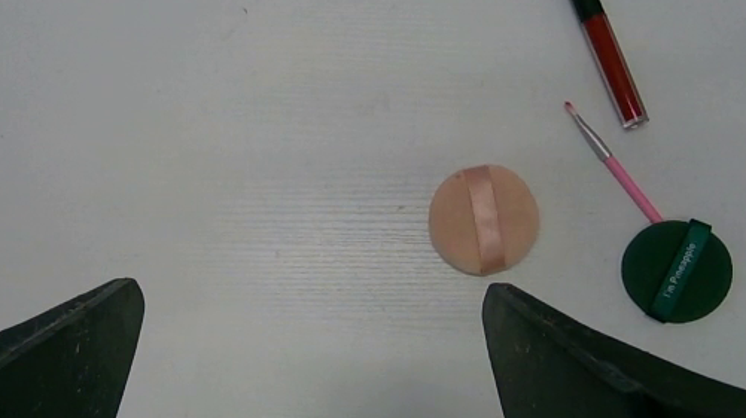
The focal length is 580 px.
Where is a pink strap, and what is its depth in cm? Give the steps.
Location: (477, 176)
Edges: (477, 167), (494, 269)
Size in pixels = sqrt((494 - 477)**2 + (269 - 167)**2) = 103 px
True size ~ 5.6 cm
Depth = focal length * true size / size in pixels = 580 * 5.6 / 103 = 31.5 cm
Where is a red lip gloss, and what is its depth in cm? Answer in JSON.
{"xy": [593, 17], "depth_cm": 31.9}
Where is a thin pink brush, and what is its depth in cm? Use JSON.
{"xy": [588, 134], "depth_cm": 31.7}
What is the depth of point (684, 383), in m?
0.08
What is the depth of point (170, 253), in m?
0.34
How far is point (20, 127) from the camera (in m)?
0.37
